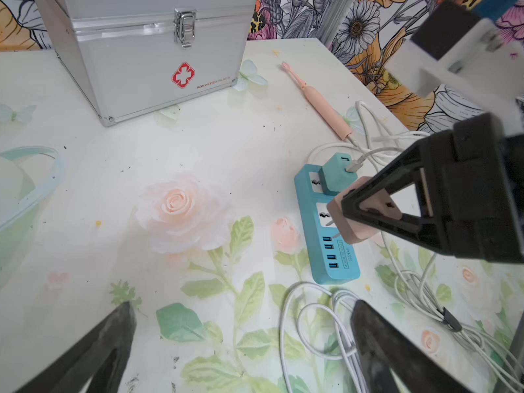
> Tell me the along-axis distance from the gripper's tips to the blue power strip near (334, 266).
Around 5.6 inches forward.
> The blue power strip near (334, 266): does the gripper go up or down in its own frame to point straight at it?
Shift down.
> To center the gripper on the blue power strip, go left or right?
Right, that's it.
